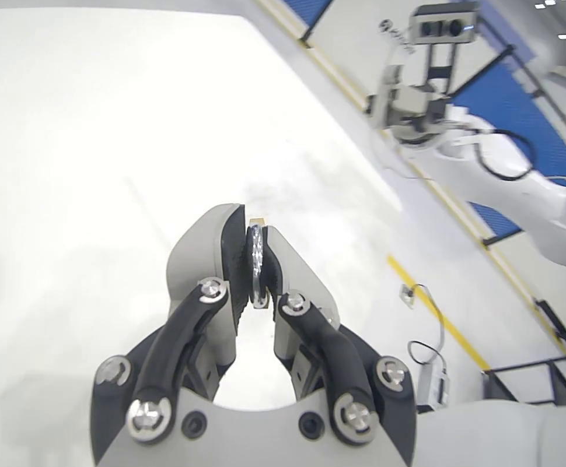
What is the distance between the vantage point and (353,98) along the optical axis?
2.924m

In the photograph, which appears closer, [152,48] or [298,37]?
[152,48]

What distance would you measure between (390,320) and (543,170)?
2.211 meters

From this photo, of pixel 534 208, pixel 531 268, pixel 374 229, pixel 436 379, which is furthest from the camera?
pixel 531 268

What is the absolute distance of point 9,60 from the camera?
0.240m

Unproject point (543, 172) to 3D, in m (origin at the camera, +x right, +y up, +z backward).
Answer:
(2.313, 0.536, -2.520)

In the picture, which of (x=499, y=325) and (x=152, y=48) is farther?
(x=499, y=325)

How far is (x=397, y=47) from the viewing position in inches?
99.83

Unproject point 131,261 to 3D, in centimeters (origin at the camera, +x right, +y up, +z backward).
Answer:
(-13.6, -2.5, -23.9)

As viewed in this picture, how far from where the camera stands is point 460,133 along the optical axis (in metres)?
0.390

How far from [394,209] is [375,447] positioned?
63.6 centimetres

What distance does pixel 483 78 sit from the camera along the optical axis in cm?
239.2

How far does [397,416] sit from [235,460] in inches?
1.58

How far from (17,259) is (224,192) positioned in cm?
21.5

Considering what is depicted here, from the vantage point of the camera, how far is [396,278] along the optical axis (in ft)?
5.925

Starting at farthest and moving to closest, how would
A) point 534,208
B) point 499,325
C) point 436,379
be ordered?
point 499,325, point 436,379, point 534,208

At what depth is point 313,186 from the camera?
476mm

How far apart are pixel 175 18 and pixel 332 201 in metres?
0.419

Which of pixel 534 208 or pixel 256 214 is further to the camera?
pixel 534 208

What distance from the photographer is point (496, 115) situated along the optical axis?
2.489 meters

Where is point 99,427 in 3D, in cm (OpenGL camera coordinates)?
(-4.3, -4.6, -6.0)

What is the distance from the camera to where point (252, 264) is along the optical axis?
108 mm
